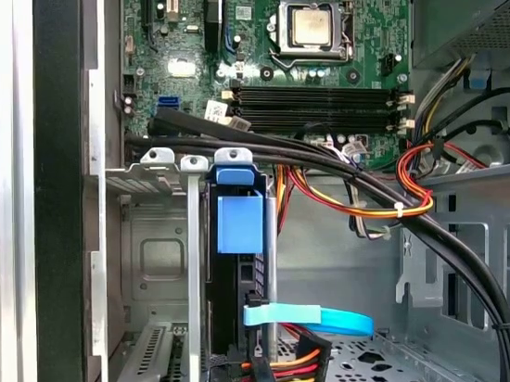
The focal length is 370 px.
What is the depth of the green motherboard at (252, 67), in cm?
31.8
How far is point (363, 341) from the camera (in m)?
0.32
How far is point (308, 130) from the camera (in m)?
0.30
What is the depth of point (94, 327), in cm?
15.5
